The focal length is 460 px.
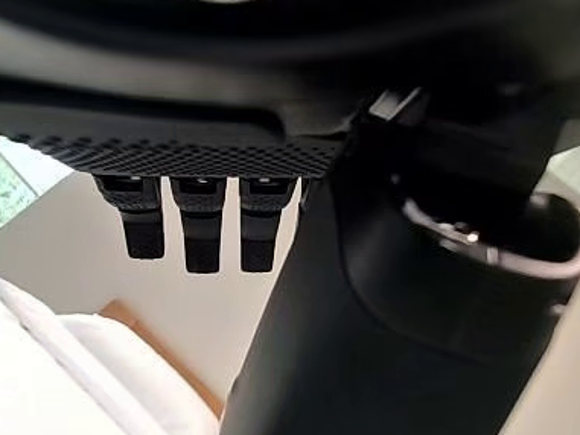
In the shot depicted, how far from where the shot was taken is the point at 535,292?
6.1 cm

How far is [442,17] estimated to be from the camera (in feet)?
0.185

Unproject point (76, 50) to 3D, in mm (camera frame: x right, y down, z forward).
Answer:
(-25, -20, 54)

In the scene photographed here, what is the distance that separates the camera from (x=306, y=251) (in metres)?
0.073

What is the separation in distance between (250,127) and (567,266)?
0.044 metres

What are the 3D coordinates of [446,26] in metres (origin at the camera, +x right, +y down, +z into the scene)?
(0.017, -0.021, 0.057)

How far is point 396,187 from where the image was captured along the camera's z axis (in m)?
0.063

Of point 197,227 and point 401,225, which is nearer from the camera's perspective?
point 401,225

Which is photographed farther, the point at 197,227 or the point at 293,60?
the point at 197,227

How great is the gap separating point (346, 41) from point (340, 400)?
0.049 meters

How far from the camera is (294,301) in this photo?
7.3 centimetres

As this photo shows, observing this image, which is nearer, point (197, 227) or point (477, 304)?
point (477, 304)

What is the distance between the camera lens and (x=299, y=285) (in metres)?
0.073

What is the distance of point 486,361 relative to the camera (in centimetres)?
6.3

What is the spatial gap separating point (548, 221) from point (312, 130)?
3.4 cm

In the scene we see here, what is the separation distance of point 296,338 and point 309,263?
0.040 ft

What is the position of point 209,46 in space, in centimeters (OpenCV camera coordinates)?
(-1.0, -2.0, 5.5)

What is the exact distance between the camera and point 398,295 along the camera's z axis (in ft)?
0.206

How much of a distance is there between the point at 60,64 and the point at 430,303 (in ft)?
0.182

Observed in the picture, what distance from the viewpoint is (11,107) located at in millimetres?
60

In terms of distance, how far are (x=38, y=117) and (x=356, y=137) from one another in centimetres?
4.4
